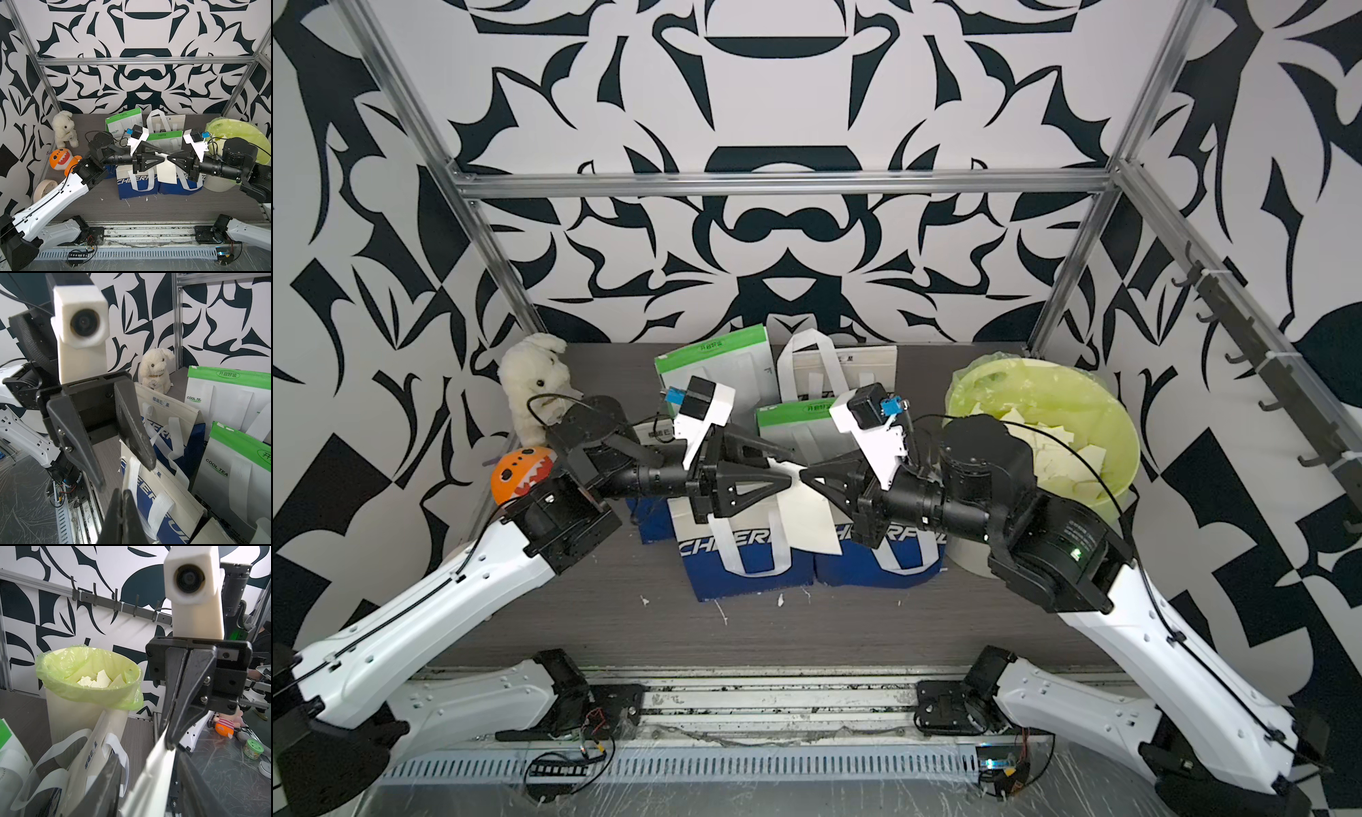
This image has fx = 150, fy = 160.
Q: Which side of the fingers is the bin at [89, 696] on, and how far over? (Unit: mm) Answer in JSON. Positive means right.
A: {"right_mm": -125}
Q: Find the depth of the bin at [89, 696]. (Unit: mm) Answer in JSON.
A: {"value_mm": 331}
